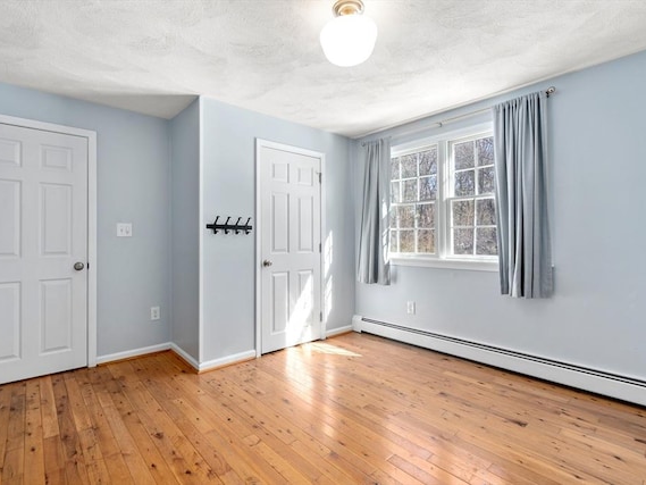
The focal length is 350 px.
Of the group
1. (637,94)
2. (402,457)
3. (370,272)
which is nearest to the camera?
(402,457)

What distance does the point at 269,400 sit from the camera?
99.2 inches

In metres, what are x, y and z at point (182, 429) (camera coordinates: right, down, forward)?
(-0.87, 1.16, 2.12)

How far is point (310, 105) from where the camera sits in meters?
3.28

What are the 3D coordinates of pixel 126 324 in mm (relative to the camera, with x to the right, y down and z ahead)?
(-1933, 804, 3346)

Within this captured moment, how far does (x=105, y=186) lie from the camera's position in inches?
127

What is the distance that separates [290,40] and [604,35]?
6.54ft

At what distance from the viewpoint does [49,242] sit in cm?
290

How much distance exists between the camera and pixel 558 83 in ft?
9.30

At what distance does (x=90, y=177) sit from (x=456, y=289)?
362cm

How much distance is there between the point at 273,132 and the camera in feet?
11.8

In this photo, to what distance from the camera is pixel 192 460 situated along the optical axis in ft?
5.99

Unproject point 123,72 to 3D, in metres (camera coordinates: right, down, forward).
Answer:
(-1.51, -1.29, 2.57)

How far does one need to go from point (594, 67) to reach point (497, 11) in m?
1.26

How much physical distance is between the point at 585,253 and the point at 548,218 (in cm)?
36

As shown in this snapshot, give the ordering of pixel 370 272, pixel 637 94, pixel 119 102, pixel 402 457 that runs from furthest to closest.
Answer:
1. pixel 370 272
2. pixel 119 102
3. pixel 637 94
4. pixel 402 457

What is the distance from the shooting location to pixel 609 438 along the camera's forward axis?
2077mm

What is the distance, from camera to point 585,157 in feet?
8.90

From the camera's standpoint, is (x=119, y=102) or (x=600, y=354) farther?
(x=119, y=102)

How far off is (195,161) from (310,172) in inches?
51.2

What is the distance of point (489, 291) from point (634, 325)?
987 millimetres

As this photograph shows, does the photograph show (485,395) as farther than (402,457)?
Yes
